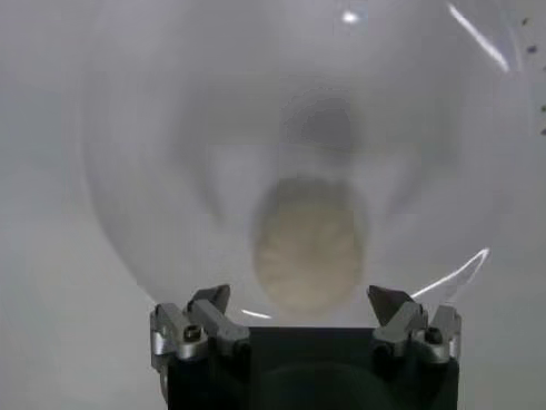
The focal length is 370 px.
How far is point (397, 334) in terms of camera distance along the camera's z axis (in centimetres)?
15.1

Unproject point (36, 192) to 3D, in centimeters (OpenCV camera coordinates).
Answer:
(-17.4, -0.9, 27.0)

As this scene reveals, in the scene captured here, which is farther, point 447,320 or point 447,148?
point 447,148

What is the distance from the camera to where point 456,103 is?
27.4 cm

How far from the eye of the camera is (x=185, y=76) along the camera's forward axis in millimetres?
262

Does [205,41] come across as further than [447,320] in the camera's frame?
Yes

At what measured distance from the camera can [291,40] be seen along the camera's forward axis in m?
0.263

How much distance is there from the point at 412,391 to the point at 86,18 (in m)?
0.298

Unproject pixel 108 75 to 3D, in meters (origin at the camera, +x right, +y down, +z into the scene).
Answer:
(-0.112, -0.089, 0.251)

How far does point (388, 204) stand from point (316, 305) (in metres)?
0.099

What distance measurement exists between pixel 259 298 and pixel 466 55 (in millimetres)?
243

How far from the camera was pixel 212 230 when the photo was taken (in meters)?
0.278

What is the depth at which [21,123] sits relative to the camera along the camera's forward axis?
10.41 inches

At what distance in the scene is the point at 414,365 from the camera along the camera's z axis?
0.468 feet

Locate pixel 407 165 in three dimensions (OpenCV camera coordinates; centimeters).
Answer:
(10.5, -3.1, 28.0)

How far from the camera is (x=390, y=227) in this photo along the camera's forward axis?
0.286 metres

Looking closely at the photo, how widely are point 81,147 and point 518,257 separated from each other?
1.157ft

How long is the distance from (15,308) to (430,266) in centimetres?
32.5

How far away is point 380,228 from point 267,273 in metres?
0.096

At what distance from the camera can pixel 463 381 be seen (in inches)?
12.13

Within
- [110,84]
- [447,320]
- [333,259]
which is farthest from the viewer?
[333,259]

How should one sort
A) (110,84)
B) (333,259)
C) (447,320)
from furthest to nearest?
(333,259) > (110,84) > (447,320)

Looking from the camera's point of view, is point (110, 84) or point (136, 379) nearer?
point (110, 84)
